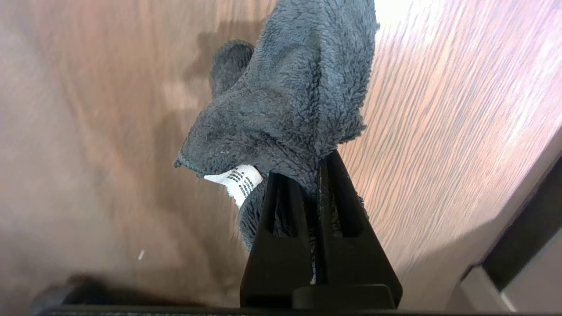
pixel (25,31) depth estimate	10.6 inches
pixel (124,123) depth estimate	12.8 inches
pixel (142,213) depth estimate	16.0 inches
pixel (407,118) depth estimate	13.5 inches
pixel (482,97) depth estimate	13.2 inches
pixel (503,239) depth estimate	18.8 inches
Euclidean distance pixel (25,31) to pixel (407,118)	16.1 inches
